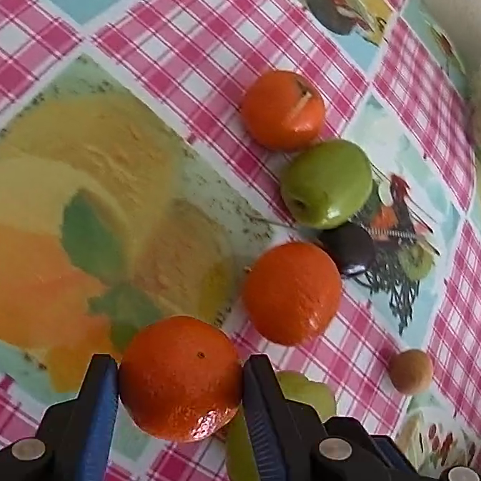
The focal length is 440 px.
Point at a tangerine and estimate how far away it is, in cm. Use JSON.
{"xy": [179, 372], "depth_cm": 11.5}
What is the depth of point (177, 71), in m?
0.184
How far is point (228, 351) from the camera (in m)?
0.123
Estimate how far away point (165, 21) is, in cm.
18.6
